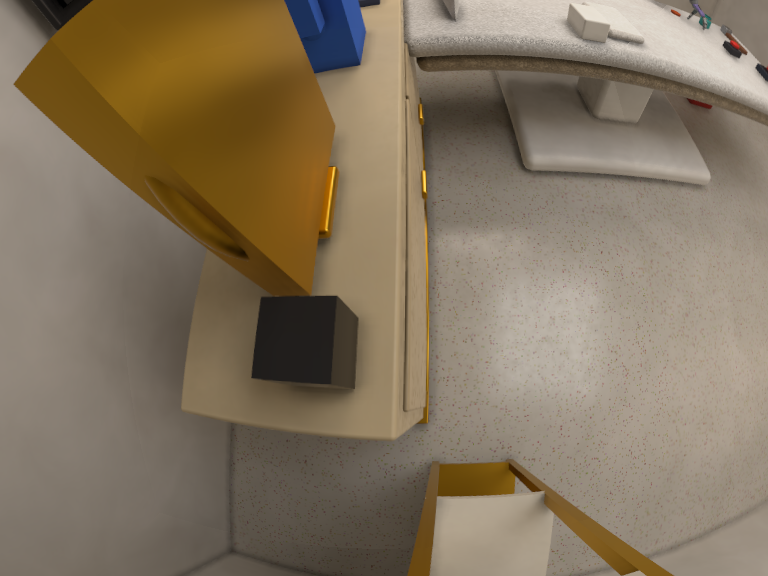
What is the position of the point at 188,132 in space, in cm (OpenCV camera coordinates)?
(-19.7, -15.7, 26.9)

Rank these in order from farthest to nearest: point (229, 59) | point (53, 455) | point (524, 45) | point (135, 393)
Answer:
point (524, 45)
point (135, 393)
point (53, 455)
point (229, 59)

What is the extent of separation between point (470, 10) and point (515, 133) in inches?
31.71

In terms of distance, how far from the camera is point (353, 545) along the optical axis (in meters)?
1.157

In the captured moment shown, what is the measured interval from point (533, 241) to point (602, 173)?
0.665 meters

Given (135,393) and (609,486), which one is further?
(609,486)

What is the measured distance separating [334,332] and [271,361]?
107 millimetres

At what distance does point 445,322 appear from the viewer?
4.721ft

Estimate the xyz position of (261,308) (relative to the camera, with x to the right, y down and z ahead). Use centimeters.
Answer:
(-19.3, 3.2, 49.9)

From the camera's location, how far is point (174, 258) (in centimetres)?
114.1

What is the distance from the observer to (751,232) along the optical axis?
122.0cm

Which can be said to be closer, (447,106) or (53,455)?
(53,455)

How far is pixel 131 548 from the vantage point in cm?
66.4

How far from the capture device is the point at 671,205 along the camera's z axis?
1406 millimetres

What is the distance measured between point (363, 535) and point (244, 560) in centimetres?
64.3

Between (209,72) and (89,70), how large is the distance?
168 millimetres

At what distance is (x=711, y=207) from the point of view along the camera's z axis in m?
1.342

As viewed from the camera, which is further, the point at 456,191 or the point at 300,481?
the point at 456,191

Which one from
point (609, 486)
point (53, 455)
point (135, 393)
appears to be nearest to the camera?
point (53, 455)

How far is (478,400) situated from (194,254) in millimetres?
1359

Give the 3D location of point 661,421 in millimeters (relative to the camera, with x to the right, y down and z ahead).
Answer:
(1296, 623, 1079)

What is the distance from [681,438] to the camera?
1018 mm

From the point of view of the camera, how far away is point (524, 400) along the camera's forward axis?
1.262m
